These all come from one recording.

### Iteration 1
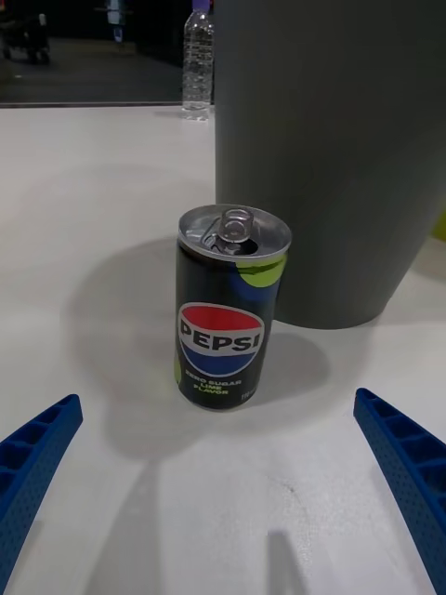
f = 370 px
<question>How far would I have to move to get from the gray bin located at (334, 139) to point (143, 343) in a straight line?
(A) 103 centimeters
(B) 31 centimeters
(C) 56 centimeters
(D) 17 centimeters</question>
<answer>D</answer>
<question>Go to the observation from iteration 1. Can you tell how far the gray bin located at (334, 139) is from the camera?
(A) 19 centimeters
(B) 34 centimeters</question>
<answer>A</answer>

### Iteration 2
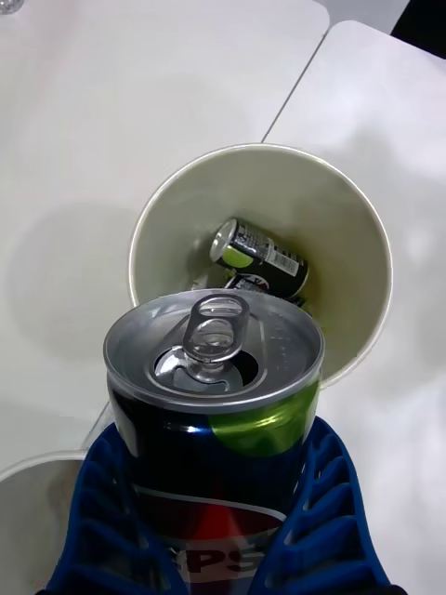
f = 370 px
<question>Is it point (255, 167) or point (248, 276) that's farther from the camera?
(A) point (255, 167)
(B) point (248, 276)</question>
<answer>B</answer>

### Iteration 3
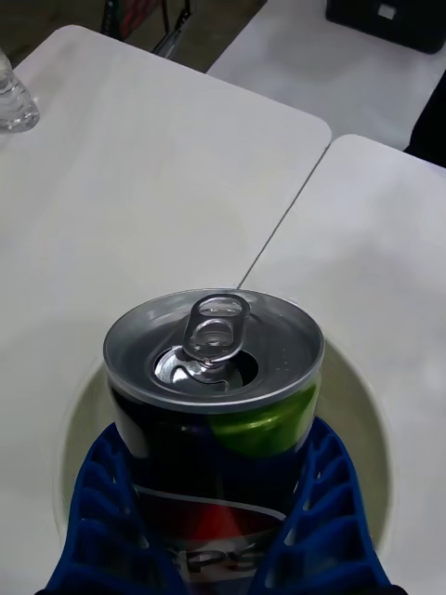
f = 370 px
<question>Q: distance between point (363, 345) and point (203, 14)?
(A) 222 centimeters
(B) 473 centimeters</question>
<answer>A</answer>
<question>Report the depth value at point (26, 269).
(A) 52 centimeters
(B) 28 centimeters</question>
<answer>A</answer>
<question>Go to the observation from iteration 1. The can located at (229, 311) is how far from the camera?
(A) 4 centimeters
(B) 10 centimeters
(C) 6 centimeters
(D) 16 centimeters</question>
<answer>D</answer>
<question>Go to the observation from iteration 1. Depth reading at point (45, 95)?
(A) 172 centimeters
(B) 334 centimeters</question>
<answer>B</answer>
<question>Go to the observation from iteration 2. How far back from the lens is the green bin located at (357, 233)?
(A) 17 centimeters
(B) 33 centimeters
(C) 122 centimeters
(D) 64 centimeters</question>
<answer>B</answer>
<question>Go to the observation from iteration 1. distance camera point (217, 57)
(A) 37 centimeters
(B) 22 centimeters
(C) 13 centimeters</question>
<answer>B</answer>
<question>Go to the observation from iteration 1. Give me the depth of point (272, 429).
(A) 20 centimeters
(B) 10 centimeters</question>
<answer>A</answer>
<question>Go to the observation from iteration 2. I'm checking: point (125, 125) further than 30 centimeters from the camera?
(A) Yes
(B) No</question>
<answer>A</answer>
